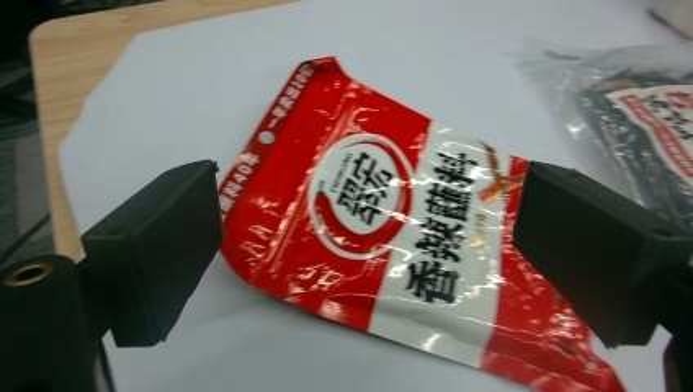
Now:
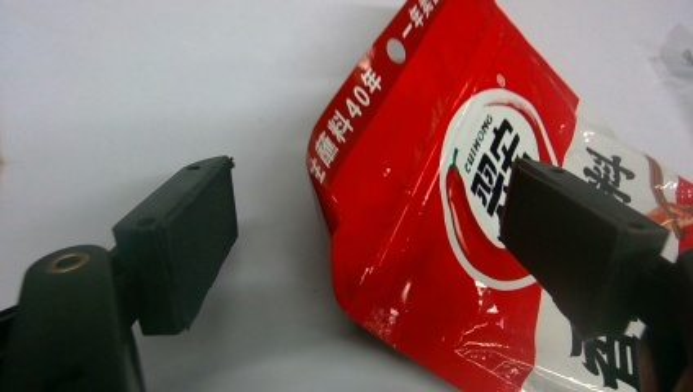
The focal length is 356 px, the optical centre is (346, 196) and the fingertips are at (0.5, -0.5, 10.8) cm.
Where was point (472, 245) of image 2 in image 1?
[337, 236]
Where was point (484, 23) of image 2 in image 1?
[339, 94]
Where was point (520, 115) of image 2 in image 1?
[375, 146]
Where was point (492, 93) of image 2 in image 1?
[349, 139]
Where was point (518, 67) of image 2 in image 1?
[372, 114]
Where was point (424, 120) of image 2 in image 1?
[293, 170]
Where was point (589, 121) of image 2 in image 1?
[439, 133]
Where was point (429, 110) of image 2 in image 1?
[296, 164]
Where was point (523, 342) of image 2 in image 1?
[374, 286]
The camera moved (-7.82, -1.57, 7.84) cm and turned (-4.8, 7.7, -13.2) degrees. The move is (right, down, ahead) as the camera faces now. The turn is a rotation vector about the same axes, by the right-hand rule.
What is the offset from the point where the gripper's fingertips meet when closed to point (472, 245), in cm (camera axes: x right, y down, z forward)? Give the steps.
In image 1: (337, 236)
Lens distortion: small
Without the rotation = (337, 236) rotated by (4.8, -7.7, 13.2) degrees = (284, 198)
Shift in x = 284 - 472 = -188 px
Pixels from centre = 284 - 346 = -62 px
Depth = (focal length * move right - pixels from centre * move ahead) / shift = (356 * (-7.82) - (-62) * 7.84) / (-188) = (-2783.92 - (-486.08)) / (-188) = -2297.84 / (-188) = 12.2 cm
Right of the camera = (x - centre x) * depth / focal length = (472 - 346) * 12.2 / 356 = 4.3 cm
Down from the camera = (y - centre y) * depth / focal length = (245 - 196) * 12.2 / 356 = 1.7 cm
From the fingertips = (right, down, depth) - fingertips = (4.3, 1.7, 12.2) - (0.5, -0.5, 10.8) = (3.8, 2.2, 1.4) cm
Between the fingers? no
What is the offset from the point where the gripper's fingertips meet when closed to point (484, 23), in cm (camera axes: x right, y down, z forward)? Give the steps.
In image 1: (339, 94)
Lens distortion: small
Without the rotation = (339, 94) rotated by (4.8, -7.7, 13.2) degrees = (318, 56)
Shift in x = 318 - 484 = -166 px
Pixels from centre = 318 - 346 = -28 px
Depth = (focal length * move right - pixels from centre * move ahead) / shift = (356 * (-7.82) - (-28) * 7.84) / (-166) = (-2783.92 - (-219.52)) / (-166) = -2564.4 / (-166) = 15.4 cm
Right of the camera = (x - centre x) * depth / focal length = (484 - 346) * 15.4 / 356 = 6.0 cm
Down from the camera = (y - centre y) * depth / focal length = (23 - 196) * 15.4 / 356 = -7.5 cm
From the fingertips = (right, down, depth) - fingertips = (6.0, -7.5, 15.4) - (0.5, -0.5, 10.8) = (5.5, -7.0, 4.6) cm
Between the fingers? no
